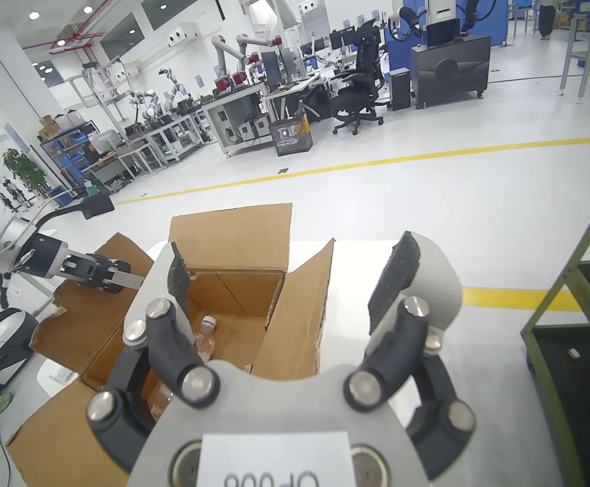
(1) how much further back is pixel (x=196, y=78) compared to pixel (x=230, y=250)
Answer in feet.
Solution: 16.7 ft, approximately.
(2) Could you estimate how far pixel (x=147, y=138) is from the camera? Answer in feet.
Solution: Close to 14.3 ft.
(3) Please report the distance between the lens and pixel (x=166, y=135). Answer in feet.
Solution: Pixel (x=166, y=135) sits about 15.0 ft away.
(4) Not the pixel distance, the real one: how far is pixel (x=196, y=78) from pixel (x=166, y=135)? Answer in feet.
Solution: It's about 7.1 ft.
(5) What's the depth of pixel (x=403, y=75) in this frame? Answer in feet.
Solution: About 9.3 ft from the camera.
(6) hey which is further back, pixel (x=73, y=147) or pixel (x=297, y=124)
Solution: Probably pixel (x=73, y=147).
